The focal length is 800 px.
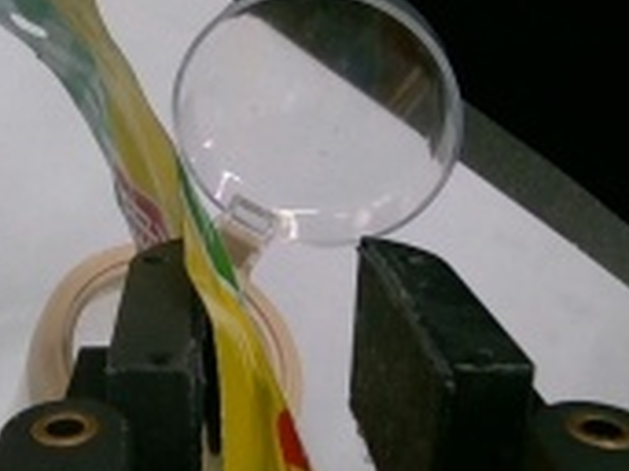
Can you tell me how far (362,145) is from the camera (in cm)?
23.6

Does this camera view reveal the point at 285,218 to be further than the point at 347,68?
Yes

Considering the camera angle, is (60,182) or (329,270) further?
(329,270)

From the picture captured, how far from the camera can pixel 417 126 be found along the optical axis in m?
0.225

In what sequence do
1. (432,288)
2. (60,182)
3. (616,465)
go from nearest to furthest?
(616,465)
(432,288)
(60,182)

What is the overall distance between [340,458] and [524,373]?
0.893ft

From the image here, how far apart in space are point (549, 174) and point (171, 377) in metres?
1.416

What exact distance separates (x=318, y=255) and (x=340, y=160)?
16.2 cm

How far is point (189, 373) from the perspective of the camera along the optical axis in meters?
0.079

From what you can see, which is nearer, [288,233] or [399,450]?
[399,450]

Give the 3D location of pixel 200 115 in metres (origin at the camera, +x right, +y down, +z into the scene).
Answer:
(-0.033, -0.034, 0.227)

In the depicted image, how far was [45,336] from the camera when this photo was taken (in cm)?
21.1

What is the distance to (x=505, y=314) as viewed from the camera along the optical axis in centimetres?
42.9

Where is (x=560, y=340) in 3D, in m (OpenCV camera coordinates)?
(0.127, 0.055, 0.435)

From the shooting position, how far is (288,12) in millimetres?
211

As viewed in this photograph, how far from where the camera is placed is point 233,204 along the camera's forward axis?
24.4 cm

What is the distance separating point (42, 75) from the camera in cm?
38.6

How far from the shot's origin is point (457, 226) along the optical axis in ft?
1.479

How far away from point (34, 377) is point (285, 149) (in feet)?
0.320

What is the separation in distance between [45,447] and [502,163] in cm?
139.7

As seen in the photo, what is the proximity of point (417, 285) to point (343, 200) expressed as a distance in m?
0.144

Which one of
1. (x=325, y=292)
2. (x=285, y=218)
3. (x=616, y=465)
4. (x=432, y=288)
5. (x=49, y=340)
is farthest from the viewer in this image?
(x=325, y=292)

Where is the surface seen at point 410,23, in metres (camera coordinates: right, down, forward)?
(0.023, -0.052, 0.206)
